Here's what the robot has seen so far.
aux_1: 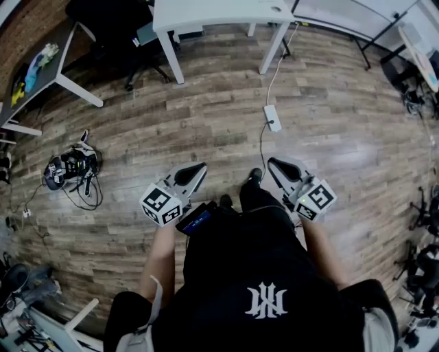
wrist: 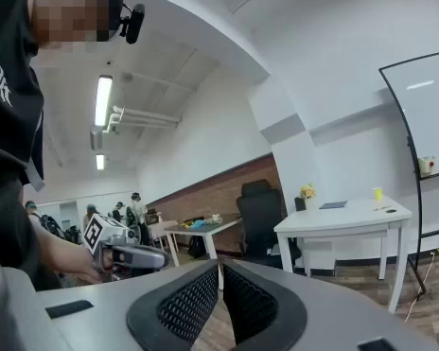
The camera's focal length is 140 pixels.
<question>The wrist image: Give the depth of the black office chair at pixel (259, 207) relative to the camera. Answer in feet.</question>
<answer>approx. 5.1 ft</answer>
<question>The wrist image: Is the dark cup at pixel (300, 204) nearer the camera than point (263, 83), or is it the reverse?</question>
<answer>the dark cup at pixel (300, 204)</answer>
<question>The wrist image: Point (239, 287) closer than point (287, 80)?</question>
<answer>yes</answer>
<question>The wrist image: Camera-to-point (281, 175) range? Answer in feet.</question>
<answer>approx. 4.7 ft</answer>
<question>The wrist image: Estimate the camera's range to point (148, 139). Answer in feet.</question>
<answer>approx. 12.1 ft</answer>
